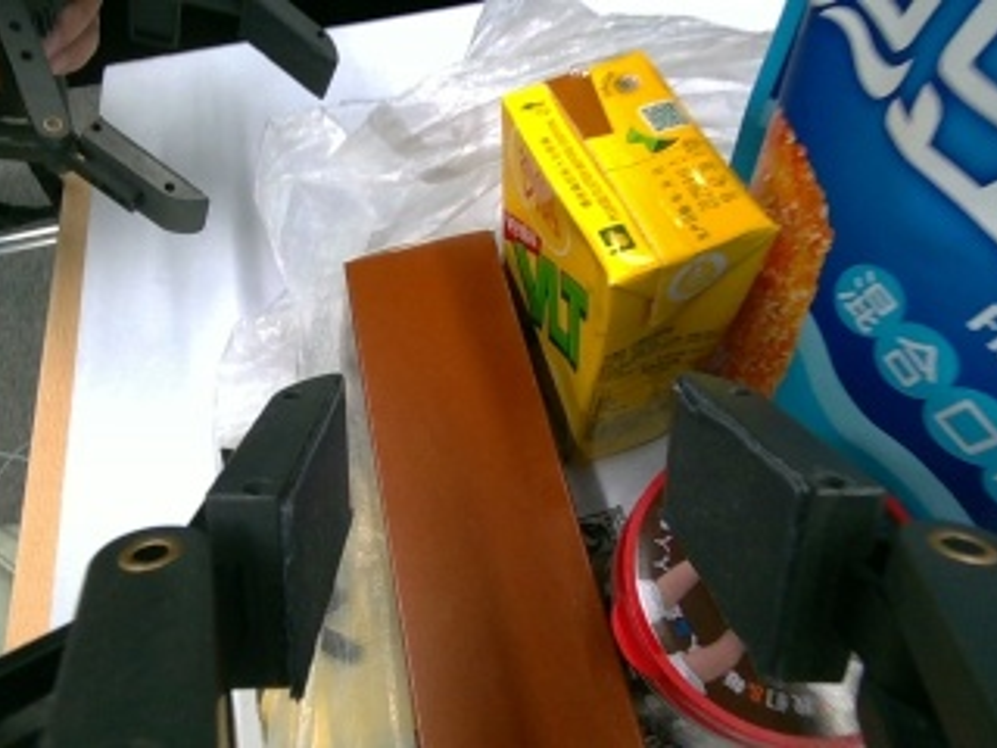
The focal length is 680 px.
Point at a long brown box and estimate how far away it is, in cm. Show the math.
Pixel: (462, 469)
Edges: (388, 529), (564, 487)
Size in pixels = √((564 − 388)² + (529 − 487)²) = 181 px
True size ≈ 4.5 cm
Depth = focal length × true size / size in pixels = 680 × 4.5 / 181 = 16.9 cm
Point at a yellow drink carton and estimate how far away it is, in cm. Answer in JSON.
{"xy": [618, 235], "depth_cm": 14.5}
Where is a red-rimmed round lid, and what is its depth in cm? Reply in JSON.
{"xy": [677, 624], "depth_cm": 13.6}
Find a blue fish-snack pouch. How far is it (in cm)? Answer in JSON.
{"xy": [945, 235], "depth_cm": 12.1}
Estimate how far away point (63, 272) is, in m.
0.30
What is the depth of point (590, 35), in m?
0.20
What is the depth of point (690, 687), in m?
0.13
